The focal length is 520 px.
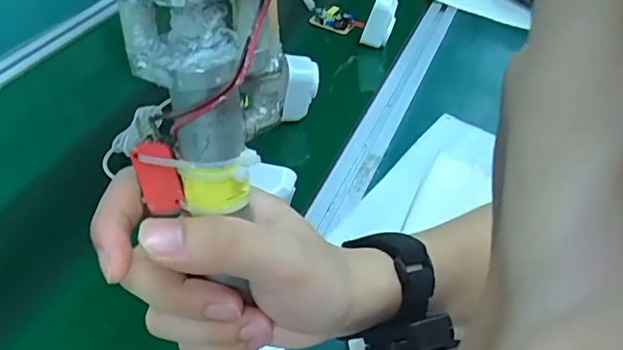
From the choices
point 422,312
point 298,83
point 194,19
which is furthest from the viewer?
point 298,83

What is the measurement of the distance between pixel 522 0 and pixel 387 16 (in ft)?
0.975

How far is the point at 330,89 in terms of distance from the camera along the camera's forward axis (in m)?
0.640

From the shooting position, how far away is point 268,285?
20.0 centimetres

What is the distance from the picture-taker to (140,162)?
19.5cm

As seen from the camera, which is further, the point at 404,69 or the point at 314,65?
the point at 404,69

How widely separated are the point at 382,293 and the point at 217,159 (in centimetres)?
11.5

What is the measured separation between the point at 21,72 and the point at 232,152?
0.509 metres

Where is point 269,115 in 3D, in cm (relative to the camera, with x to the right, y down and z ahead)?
(-1.7, -2.4, 20.7)

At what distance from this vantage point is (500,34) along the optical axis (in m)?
0.806

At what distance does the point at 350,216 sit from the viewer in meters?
0.481

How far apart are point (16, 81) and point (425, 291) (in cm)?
53.1

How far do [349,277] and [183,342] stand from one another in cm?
7.8

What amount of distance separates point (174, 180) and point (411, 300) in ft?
0.455

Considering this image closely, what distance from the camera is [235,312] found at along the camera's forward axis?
211mm

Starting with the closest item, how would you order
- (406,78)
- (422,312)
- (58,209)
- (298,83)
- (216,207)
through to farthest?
(216,207) < (422,312) < (58,209) < (298,83) < (406,78)

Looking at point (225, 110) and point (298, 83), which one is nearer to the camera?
point (225, 110)

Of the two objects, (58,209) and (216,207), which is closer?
(216,207)

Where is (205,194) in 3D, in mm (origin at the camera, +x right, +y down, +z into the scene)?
(-40, 7, 194)

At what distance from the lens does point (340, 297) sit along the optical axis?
0.226m

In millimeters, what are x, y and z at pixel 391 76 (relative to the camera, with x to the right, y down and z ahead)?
(97, -118, 638)

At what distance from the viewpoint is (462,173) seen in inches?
19.50

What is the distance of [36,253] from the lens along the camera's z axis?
448mm
